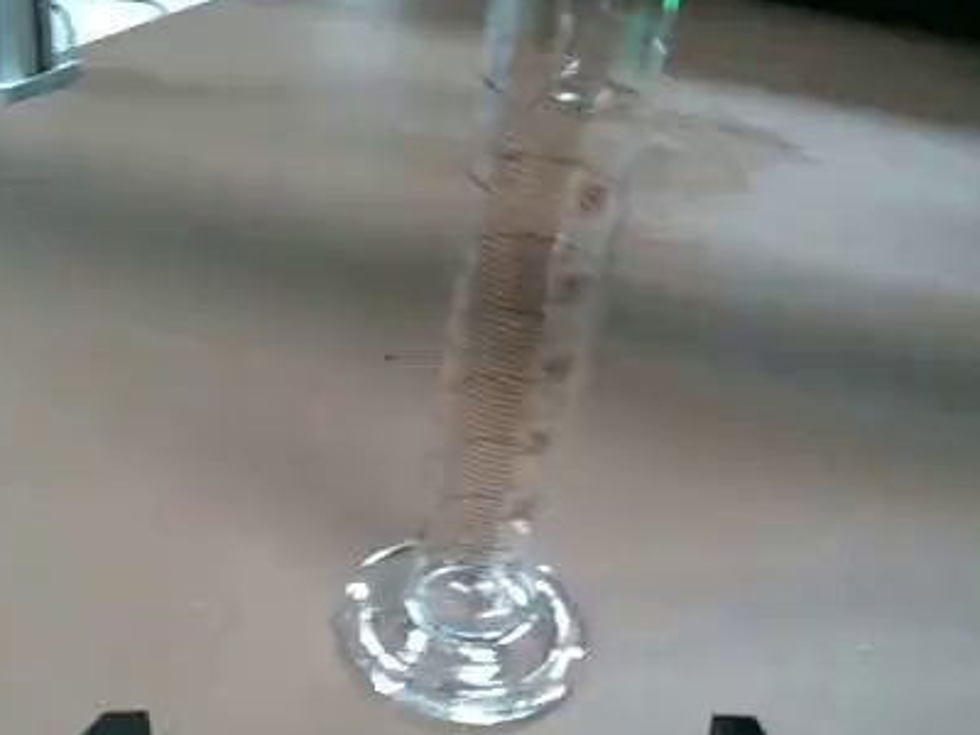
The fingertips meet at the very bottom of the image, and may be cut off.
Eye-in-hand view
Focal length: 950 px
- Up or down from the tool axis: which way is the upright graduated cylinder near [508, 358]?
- It's up.
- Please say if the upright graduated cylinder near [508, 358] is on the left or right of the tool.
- Looks like right.
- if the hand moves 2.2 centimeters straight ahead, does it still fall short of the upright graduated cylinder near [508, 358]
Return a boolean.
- true
